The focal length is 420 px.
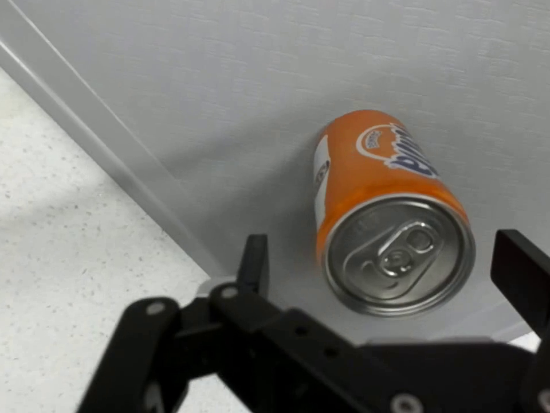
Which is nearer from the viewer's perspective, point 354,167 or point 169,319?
point 169,319

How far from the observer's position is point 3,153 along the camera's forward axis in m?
0.26

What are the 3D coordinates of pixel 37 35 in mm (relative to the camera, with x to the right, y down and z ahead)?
(-120, -87, 219)

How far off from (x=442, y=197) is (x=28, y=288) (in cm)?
28.7

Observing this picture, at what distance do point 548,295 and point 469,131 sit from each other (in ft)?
0.42

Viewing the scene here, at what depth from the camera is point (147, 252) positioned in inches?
11.08

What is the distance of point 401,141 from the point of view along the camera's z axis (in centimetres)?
17.8

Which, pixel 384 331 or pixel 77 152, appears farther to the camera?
pixel 384 331

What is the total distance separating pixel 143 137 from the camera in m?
0.24

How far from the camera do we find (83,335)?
12.58 inches

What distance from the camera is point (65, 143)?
25.0 cm

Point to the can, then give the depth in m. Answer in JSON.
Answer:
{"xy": [373, 155], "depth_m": 0.162}

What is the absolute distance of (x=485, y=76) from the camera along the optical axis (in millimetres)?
211

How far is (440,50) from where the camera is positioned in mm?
207

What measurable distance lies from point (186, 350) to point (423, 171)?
10.1 centimetres

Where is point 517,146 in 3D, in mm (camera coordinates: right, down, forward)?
(137, -34, 227)

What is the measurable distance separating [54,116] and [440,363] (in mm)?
216

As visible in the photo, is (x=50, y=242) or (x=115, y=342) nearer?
(x=115, y=342)
